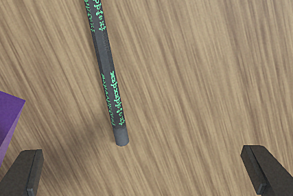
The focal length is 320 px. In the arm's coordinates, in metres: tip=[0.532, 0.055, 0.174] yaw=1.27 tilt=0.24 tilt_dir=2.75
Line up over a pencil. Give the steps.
Pencil: pixel (99, 33)
Going straight down, the gripper lands at: (129, 77)
Offset right in the picture ≈ -0.017 m
Offset up in the picture ≈ 0.031 m
Picture right, in the arm's axes = (cos(yaw), sin(yaw)) = (cos(1.27), sin(1.27)) = (0.296, 0.955)
Picture up, in the arm's axes = (-sin(yaw), cos(yaw)) = (-0.955, 0.296)
Move = offset right × picture right + offset up × picture up = -0.017 × (0.296, 0.955) + 0.031 × (-0.955, 0.296) = (-0.035, -0.007) m
Goal = tip + move = (0.532, 0.055) + (-0.035, -0.007) = (0.497, 0.048) m
Length of the move = √((-0.035)² + (-0.007)²) = 0.036 m
Already lined up (within 0.02 m)? 0.036 ≥ 0.02, so no
